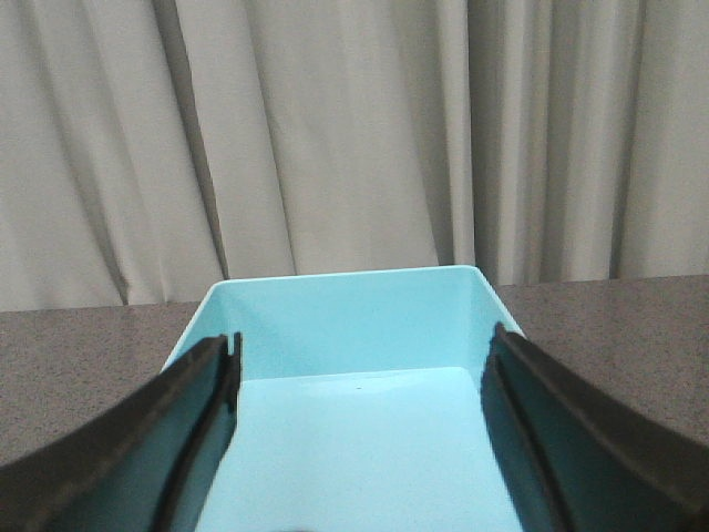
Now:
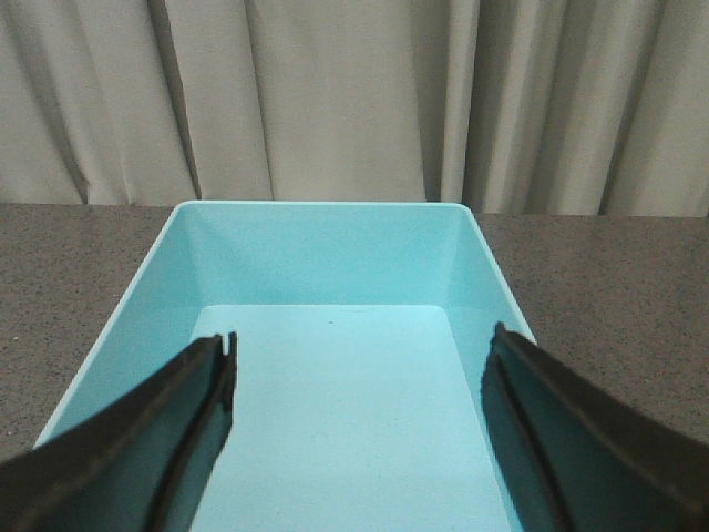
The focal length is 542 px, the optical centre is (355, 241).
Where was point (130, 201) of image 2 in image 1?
[166, 298]
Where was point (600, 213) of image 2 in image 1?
[611, 277]
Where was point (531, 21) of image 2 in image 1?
[517, 109]
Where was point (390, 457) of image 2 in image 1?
[424, 504]
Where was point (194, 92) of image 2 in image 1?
[224, 194]
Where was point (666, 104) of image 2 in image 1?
[655, 170]
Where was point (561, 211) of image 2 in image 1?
[573, 277]
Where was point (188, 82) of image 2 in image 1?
[219, 185]
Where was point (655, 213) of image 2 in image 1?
[665, 273]
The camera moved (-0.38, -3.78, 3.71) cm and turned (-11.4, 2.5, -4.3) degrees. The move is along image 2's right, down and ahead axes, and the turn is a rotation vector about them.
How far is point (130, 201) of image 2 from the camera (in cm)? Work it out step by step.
In image 1: (166, 298)
Lens distortion: small
Without the rotation = (166, 298) rotated by (11.4, -2.5, 4.3) degrees = (139, 174)
Parallax in y = 174 - 201 = -27 px
Pixels from centre = 174 - 241 = -67 px
Depth = (focal length · move down - pixels from centre · move ahead) / parallax = (542 · (-3.78) - (-67) · 3.71) / (-27) = (-2048.76 - (-248.57)) / (-27) = -1800.19 / (-27) = 66.7 cm
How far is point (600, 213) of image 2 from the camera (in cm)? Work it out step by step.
In image 1: (611, 277)
Lens distortion: small
Without the rotation = (611, 277) rotated by (11.4, -2.5, 4.3) degrees = (584, 187)
Parallax in y = 187 - 213 = -26 px
Pixels from centre = 187 - 241 = -54 px
Depth = (focal length · move down - pixels from centre · move ahead) / parallax = (542 · (-3.78) - (-54) · 3.71) / (-26) = (-2048.76 - (-200.34)) / (-26) = -1848.42 / (-26) = 71.1 cm
